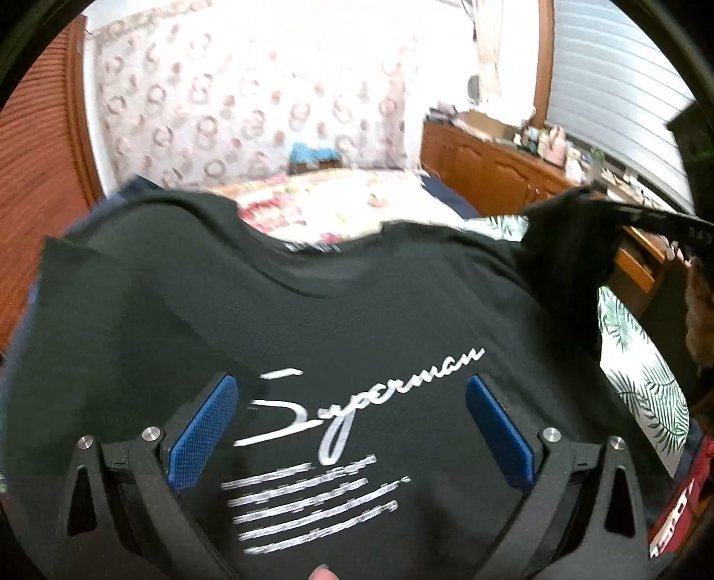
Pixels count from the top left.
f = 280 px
- nearer to lens (the wooden cabinets seen at x=491, y=164 / pixel x=424, y=94): the wooden cabinets seen at x=491, y=164
- patterned headboard pixel: x=250, y=103
- more remote of the black T-shirt seen at x=357, y=321 and pixel x=228, y=126: pixel x=228, y=126
- distance pixel x=468, y=87 to pixel x=451, y=318: 7.6 feet
